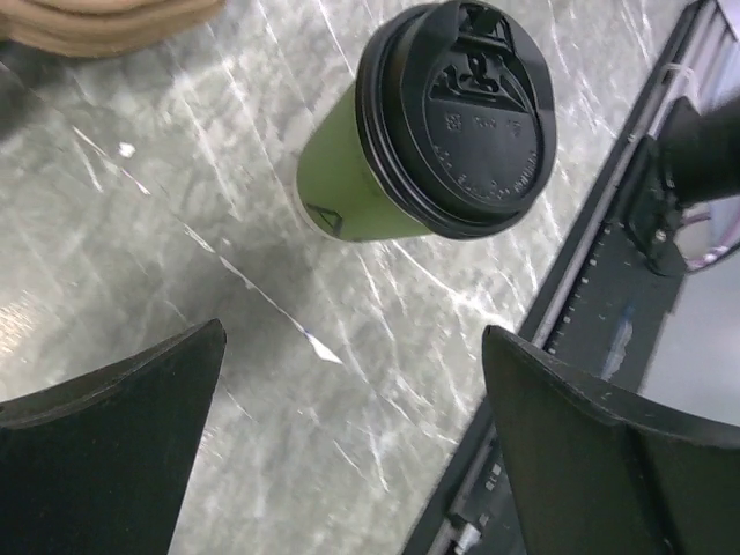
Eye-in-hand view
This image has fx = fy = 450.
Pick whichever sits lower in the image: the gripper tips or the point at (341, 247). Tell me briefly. In the image, the gripper tips appear lower than the point at (341, 247).
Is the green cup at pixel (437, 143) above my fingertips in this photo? Yes.
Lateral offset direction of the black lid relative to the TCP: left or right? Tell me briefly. Right, that's it.
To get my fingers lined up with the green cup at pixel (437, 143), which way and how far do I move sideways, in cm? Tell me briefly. About 2.8 cm right.
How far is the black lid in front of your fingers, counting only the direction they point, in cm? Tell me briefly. Still 6.7 cm.
